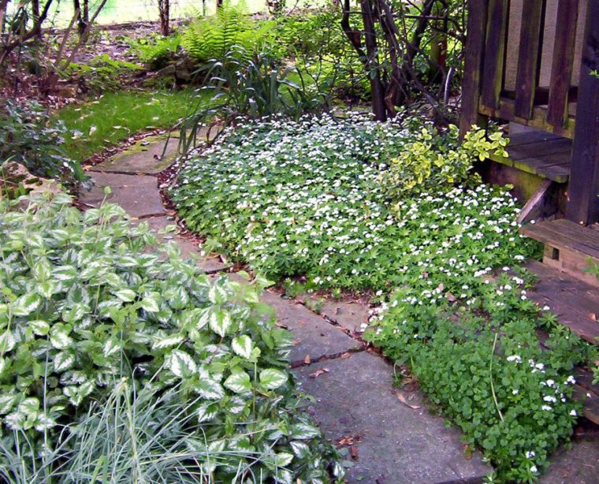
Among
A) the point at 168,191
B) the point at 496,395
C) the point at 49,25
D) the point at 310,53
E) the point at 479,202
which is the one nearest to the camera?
the point at 496,395

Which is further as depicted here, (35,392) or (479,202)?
(479,202)

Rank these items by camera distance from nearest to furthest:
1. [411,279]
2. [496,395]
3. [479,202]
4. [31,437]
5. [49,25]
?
[31,437] → [496,395] → [411,279] → [479,202] → [49,25]

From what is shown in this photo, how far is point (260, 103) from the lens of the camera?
262 inches

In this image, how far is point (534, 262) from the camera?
3906 mm

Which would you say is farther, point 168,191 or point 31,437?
point 168,191

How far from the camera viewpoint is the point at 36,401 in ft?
7.00

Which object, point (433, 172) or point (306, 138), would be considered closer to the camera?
point (433, 172)

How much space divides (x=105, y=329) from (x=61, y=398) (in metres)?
0.26

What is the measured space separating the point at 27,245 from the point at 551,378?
86.3 inches

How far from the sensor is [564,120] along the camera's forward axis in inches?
159

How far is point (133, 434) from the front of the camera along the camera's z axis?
1908mm

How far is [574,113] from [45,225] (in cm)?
302

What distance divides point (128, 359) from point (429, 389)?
1.37 metres

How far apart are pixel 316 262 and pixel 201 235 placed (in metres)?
1.20

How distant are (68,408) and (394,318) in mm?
1743

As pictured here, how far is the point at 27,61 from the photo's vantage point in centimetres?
837

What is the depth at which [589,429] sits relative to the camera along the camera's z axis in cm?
298

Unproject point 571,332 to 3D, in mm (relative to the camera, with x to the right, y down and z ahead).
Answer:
(1225, 406, 3250)

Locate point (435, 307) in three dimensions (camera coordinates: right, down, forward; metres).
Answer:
(0.66, 0.32, 3.51)

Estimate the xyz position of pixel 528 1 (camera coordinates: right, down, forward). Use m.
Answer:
(1.32, -1.39, 4.18)

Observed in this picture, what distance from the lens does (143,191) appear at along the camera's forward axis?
19.6 ft

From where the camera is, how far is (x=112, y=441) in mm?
2084
